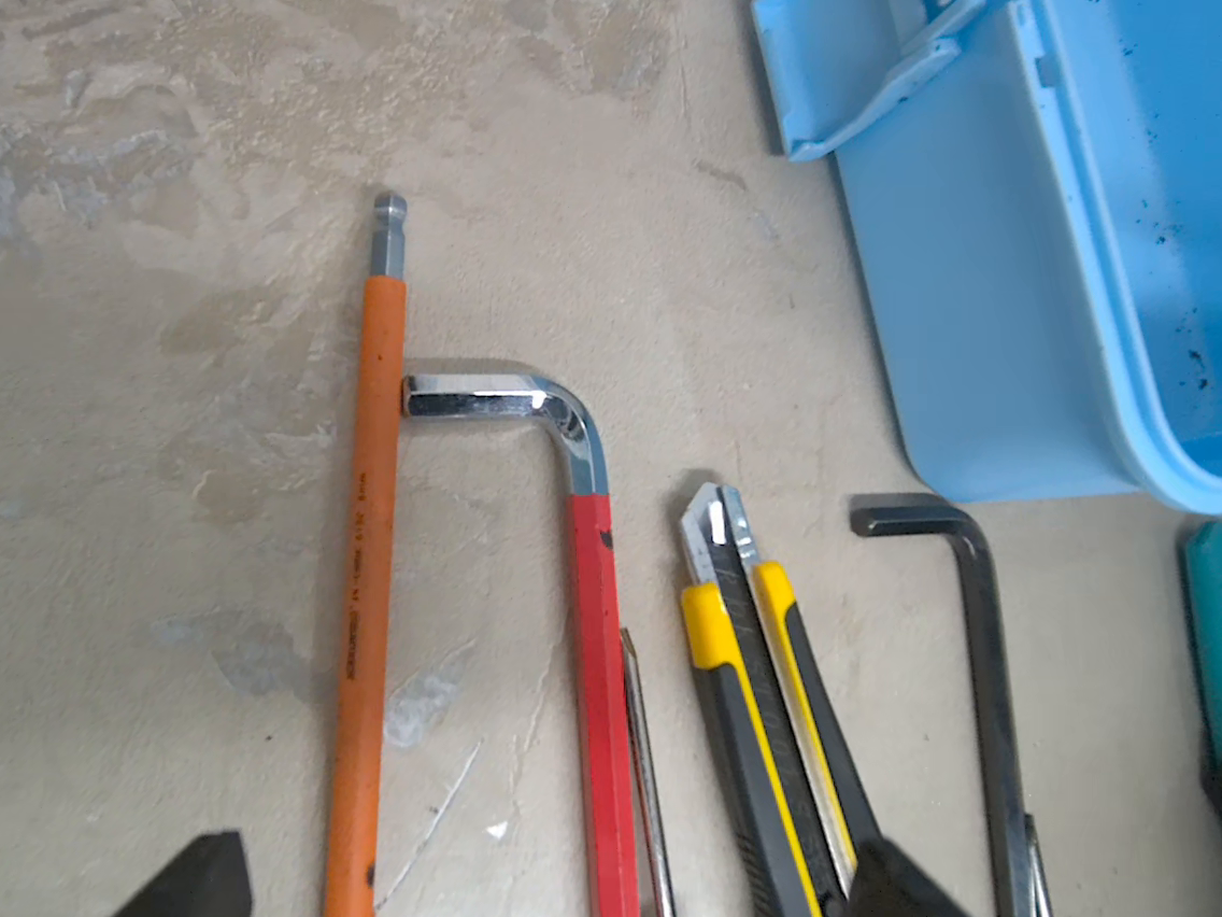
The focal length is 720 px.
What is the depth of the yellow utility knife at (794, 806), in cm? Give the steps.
Real size ~ 3.4 cm
Edges: (734, 821), (862, 791)
Size in pixels = sqrt((862 - 734)**2 + (821 - 791)**2) = 131 px
Depth = focal length * real size / size in pixels = 720 * 3.4 / 131 = 18.7 cm
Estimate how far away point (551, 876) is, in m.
0.17
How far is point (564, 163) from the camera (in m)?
0.20
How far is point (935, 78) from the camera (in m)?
0.18
